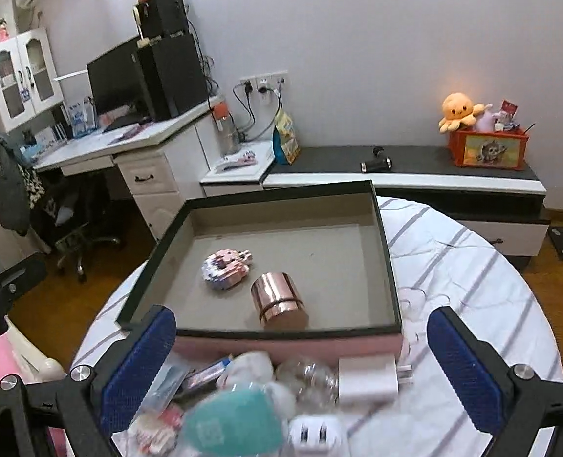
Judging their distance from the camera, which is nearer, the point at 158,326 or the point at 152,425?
the point at 158,326

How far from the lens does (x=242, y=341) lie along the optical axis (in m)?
0.244

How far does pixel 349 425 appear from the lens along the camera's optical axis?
205 mm

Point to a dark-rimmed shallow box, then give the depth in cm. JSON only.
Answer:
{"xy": [381, 251], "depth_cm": 30.3}

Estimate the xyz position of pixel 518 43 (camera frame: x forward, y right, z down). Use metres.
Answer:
(0.796, 0.999, -0.794)

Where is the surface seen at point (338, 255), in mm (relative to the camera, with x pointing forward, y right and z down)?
(366, 70, 33)

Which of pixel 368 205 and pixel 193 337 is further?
pixel 368 205

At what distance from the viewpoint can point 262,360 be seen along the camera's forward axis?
0.231 m

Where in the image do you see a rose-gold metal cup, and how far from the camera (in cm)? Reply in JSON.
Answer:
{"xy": [278, 297], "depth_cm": 27.8}

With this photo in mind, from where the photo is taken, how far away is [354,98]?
4.057ft

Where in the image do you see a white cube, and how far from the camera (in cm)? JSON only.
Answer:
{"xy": [317, 436], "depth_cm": 16.3}

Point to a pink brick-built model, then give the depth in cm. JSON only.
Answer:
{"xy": [227, 268], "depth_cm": 35.1}

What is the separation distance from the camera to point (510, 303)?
24.5 centimetres

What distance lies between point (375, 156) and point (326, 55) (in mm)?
498

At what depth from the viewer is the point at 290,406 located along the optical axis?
0.673 feet

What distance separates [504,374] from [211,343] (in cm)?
24.1

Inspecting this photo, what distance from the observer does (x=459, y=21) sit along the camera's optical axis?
86.0 cm

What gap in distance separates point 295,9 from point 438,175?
0.927 metres

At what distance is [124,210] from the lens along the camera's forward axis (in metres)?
2.207

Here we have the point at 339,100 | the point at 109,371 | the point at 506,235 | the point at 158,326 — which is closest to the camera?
the point at 109,371

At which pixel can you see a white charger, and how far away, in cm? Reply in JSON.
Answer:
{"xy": [366, 378], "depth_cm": 21.9}

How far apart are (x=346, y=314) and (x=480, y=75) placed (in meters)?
1.271

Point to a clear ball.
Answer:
(308,375)
